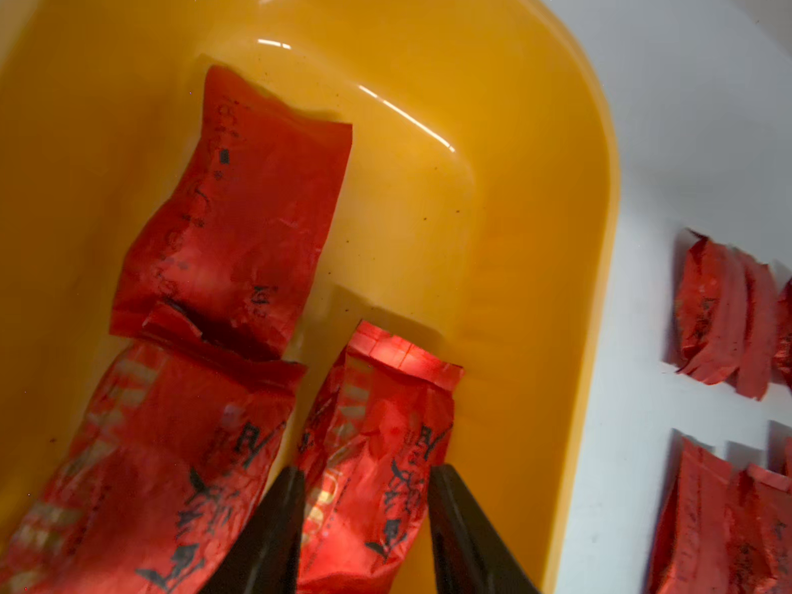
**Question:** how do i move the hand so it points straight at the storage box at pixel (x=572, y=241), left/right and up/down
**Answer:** right 3.0 inches, up 1.8 inches

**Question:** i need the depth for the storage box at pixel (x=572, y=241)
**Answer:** 5.0 inches

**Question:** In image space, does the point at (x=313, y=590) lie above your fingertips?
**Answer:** no

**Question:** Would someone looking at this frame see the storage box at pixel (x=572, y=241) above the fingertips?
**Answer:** yes

